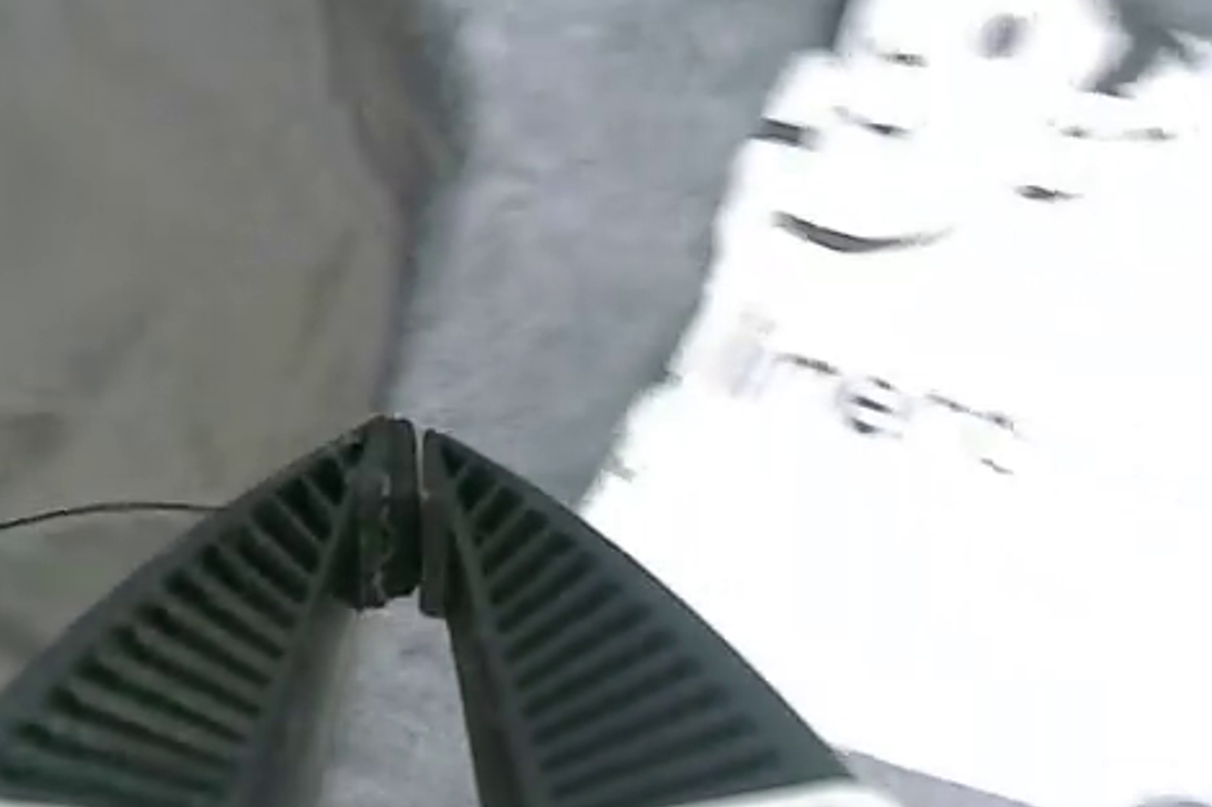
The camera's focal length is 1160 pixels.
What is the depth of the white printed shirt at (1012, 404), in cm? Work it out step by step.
True span ≈ 16.4 cm
Opposite edges: (861, 752), (1175, 34)
Apparent span = √((1175 - 861)² + (752 - 34)²) = 784 px
Depth = focal length · true span / apparent span = 1160 · 16.4 / 784 = 24.3 cm
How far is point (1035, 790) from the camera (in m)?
0.255
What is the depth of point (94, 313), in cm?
25.2
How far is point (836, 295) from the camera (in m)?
0.241
